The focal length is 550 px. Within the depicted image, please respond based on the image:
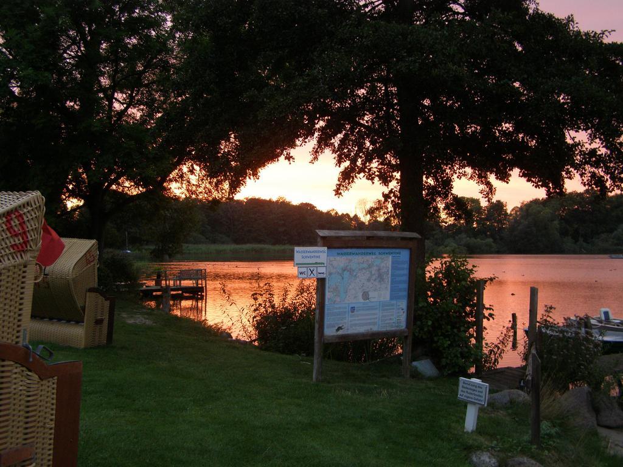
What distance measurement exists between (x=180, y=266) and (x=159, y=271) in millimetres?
20936

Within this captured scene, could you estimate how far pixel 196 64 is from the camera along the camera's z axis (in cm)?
1467

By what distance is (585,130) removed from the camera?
13.4 meters

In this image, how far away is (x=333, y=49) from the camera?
13070 mm

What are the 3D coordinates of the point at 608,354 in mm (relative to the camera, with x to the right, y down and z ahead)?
(8391, 3409, 15617)

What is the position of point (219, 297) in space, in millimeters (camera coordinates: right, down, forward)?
(-5259, 3662, 31562)

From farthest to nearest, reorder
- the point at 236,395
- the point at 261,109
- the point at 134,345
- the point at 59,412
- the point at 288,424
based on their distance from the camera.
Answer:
1. the point at 261,109
2. the point at 134,345
3. the point at 236,395
4. the point at 288,424
5. the point at 59,412

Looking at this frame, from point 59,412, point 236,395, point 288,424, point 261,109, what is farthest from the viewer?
point 261,109

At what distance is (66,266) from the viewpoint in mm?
9312

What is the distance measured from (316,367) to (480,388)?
302cm

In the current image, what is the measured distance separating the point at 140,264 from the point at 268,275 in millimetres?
16393

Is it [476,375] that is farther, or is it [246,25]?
[246,25]

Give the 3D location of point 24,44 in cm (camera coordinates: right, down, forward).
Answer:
(-958, -633, 1847)

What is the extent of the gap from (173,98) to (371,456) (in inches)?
698

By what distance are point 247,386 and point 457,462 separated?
3273 millimetres

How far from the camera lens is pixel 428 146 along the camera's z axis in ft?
45.1

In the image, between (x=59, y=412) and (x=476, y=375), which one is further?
(x=476, y=375)

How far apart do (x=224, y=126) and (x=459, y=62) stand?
6.22 m

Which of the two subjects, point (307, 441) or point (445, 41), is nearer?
point (307, 441)

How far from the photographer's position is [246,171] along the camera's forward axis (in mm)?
15172

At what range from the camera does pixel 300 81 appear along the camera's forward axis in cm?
1224

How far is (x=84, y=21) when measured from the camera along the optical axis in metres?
22.0

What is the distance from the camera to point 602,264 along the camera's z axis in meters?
69.7
